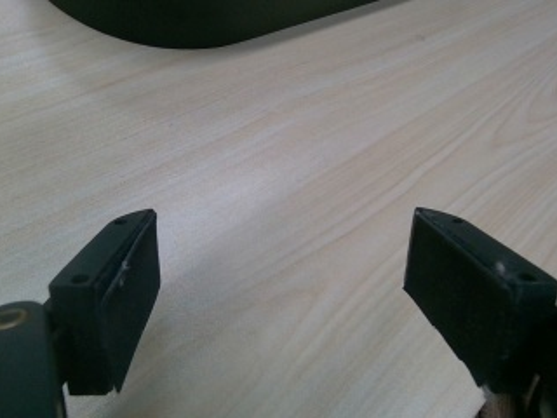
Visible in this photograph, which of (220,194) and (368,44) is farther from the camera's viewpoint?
(368,44)

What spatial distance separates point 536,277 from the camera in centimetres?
7.1

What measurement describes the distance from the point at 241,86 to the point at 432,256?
0.124 meters

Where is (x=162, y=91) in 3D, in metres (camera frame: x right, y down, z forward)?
(-0.052, -0.052, 0.164)

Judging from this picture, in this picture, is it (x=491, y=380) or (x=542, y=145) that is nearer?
(x=491, y=380)

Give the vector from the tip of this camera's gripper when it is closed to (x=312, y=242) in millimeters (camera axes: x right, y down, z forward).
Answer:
(13, 6, 40)

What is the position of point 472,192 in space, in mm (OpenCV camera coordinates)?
(95, -8, 194)

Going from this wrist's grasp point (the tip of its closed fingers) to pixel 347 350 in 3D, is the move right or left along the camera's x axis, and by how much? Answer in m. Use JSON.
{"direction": "right", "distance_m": 0.024}

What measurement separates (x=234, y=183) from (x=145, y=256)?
74 millimetres

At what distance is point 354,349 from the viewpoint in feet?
0.458

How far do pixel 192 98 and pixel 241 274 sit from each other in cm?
8.3

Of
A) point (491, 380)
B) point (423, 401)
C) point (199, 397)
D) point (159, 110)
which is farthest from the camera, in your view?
point (159, 110)

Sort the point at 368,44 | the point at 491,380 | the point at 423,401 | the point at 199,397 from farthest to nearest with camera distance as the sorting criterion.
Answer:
the point at 368,44 → the point at 423,401 → the point at 199,397 → the point at 491,380

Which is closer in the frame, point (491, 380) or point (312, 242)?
point (491, 380)

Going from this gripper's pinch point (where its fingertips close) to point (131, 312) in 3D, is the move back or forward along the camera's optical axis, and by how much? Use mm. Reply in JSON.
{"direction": "back", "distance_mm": 37}

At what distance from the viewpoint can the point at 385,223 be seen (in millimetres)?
169

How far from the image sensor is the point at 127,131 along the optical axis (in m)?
0.150

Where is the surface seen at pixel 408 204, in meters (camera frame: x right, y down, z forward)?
(0.059, -0.002, 0.178)

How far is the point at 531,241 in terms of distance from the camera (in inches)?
7.50

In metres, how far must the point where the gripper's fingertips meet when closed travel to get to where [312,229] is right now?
0.045

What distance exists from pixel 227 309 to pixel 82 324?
73 mm

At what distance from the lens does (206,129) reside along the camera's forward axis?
0.533ft

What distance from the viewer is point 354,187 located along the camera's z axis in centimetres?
17.3

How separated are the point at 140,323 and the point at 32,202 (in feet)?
0.251

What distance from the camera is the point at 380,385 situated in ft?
0.448

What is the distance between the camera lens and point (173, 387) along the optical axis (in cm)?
11.6
